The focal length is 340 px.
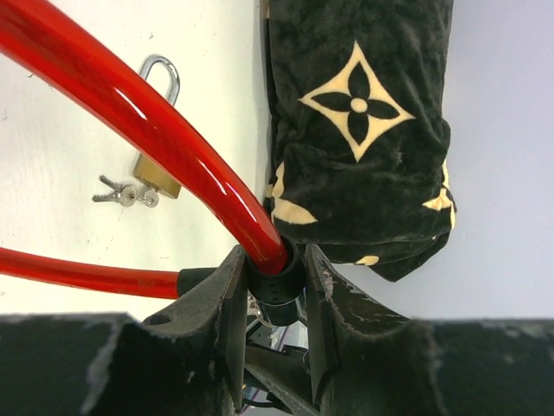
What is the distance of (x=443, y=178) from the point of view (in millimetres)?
559

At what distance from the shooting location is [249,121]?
50.7cm

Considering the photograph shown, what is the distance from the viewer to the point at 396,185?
50.5cm

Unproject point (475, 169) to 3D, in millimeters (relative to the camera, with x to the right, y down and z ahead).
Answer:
(359, -70, 623)

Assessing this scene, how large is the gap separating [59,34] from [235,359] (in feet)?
0.28

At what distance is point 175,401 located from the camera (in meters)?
0.05

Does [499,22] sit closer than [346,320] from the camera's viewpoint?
No

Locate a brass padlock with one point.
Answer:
(157, 176)

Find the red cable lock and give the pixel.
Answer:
(165,130)

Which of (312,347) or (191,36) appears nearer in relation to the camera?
(312,347)

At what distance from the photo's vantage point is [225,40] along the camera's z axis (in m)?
0.43

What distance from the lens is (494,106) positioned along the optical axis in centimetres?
59.3

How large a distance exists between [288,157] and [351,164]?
0.10 m

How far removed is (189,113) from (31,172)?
0.18 metres

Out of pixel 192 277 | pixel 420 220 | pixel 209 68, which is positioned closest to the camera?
pixel 192 277

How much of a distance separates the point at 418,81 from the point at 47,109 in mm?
446

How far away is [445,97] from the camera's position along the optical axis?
0.62 meters

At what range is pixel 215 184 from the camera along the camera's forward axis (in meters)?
0.09

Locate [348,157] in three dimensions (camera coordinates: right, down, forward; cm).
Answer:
(9.6, -7.3, 49.2)
